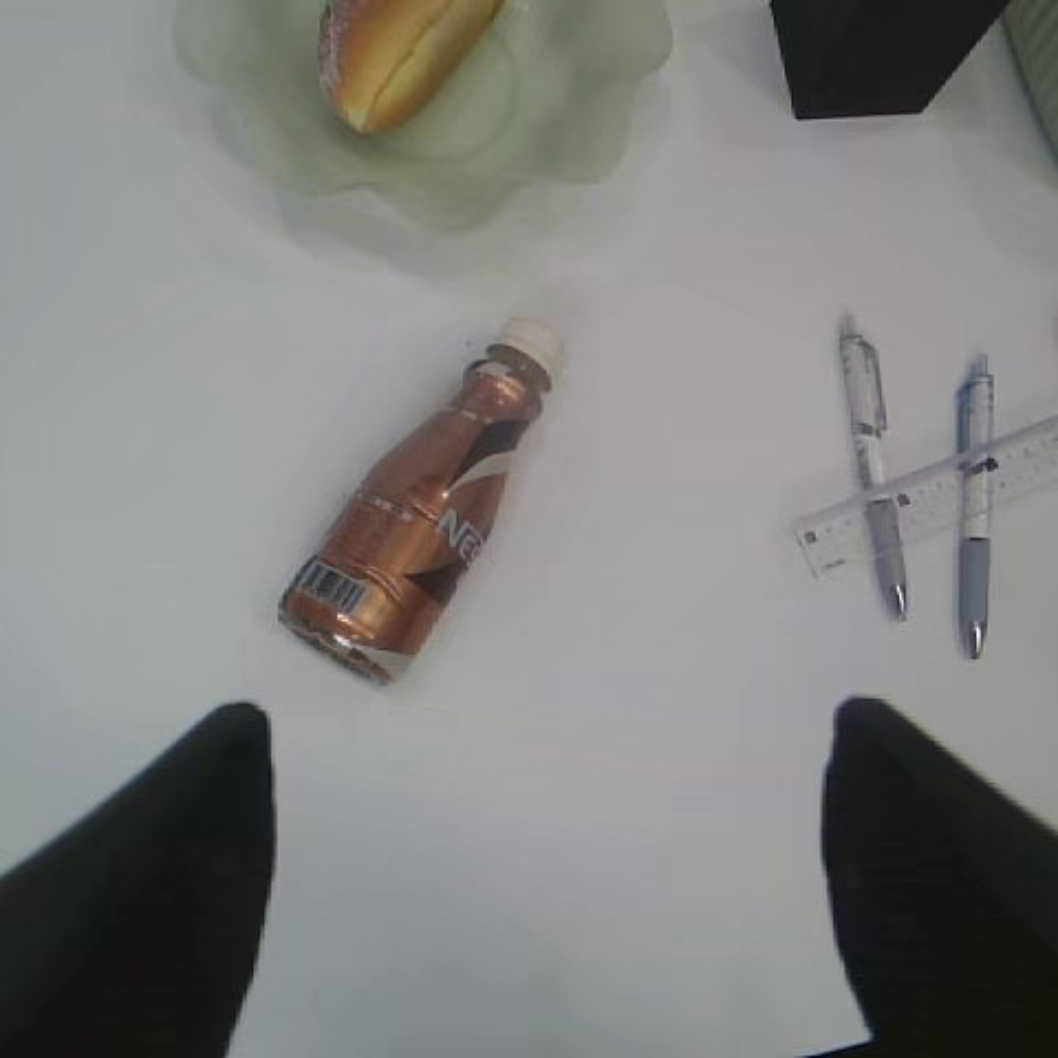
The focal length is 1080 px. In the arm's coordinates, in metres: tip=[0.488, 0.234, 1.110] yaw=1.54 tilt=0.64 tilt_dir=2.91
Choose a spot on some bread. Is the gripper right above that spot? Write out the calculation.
Bread: at (389, 54)
Spot straight below the gripper: (412, 781)
Error right in the picture ~ -0.023 m
Error up in the picture ~ 0.306 m
Picture right, in the arm's axes = (cos(yaw), sin(yaw)) = (cos(1.54), sin(1.54)) = (0.031, 1.000)
Picture up, in the arm's axes = (-sin(yaw), cos(yaw)) = (-1.000, 0.031)
Move = error right * picture right + error up * picture up = -0.023 * (0.031, 1.000) + 0.306 * (-1.000, 0.031) = (-0.307, -0.014) m
Goal = tip + move = (0.488, 0.234) + (-0.307, -0.014) = (0.181, 0.220) m
Length of the move = sqrt((-0.307)**2 + (-0.014)**2) = 0.307 m
Lined up (within 0.02 m)? 0.307 >= 0.02, so no
